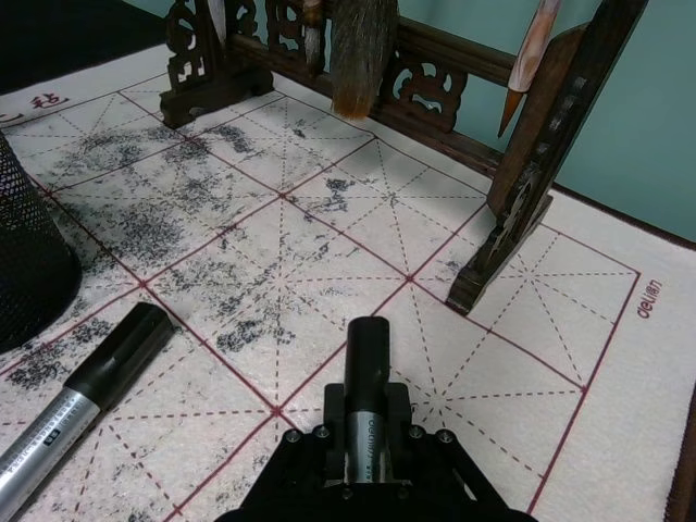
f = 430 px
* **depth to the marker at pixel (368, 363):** 157 mm
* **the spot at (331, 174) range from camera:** 297 mm
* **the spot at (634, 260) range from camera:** 259 mm
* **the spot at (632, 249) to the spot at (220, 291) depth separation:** 45 mm
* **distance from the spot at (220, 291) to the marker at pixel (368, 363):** 100 mm
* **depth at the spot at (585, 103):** 171 mm
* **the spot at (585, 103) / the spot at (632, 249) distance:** 138 mm
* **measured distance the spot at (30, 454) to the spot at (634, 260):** 316 mm
